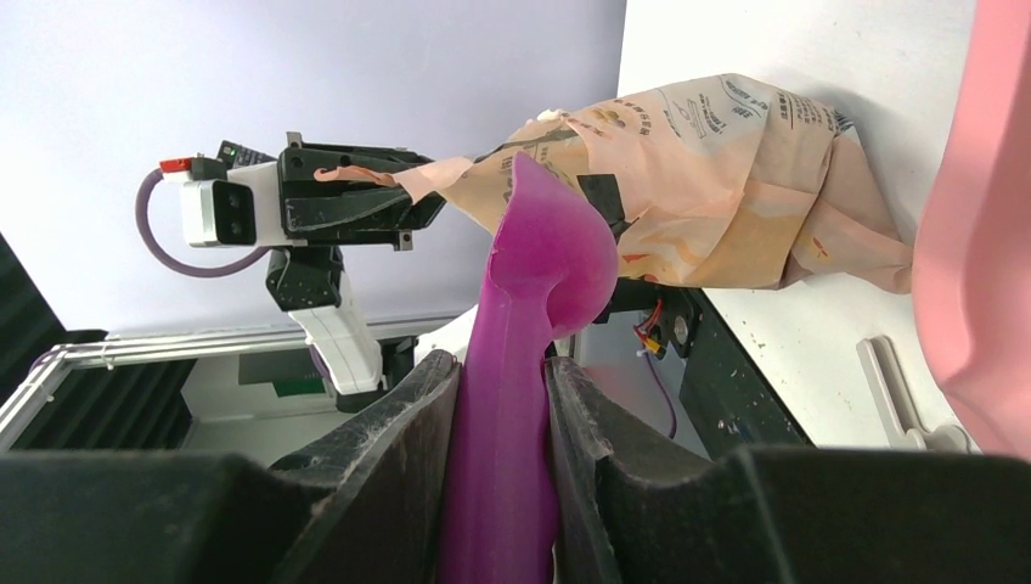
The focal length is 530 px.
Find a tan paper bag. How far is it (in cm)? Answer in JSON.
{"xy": [732, 157], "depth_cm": 26.6}
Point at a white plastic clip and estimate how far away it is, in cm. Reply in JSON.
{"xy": [911, 437], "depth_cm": 26.9}
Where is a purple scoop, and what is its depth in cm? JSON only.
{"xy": [552, 262], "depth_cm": 16.9}
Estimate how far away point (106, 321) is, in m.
0.896
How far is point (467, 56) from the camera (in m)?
0.718
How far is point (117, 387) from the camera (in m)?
3.046
